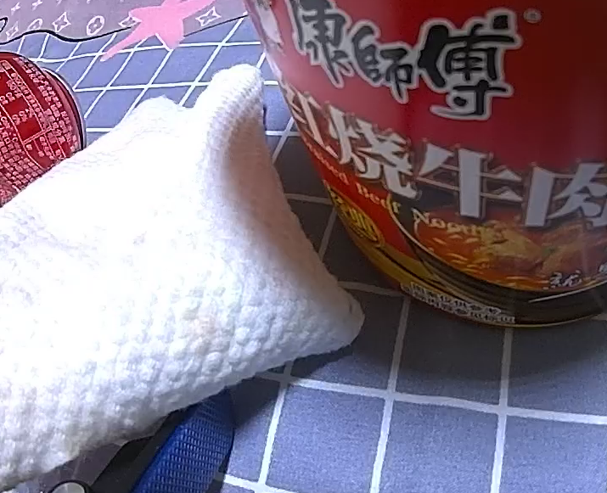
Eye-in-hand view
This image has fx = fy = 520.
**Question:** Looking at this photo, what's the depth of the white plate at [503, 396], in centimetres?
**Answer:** can't see any white plate

